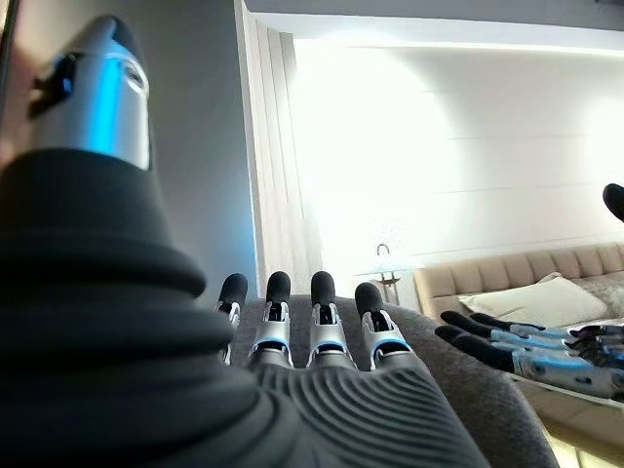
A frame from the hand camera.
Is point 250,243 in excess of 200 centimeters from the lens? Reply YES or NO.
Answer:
NO
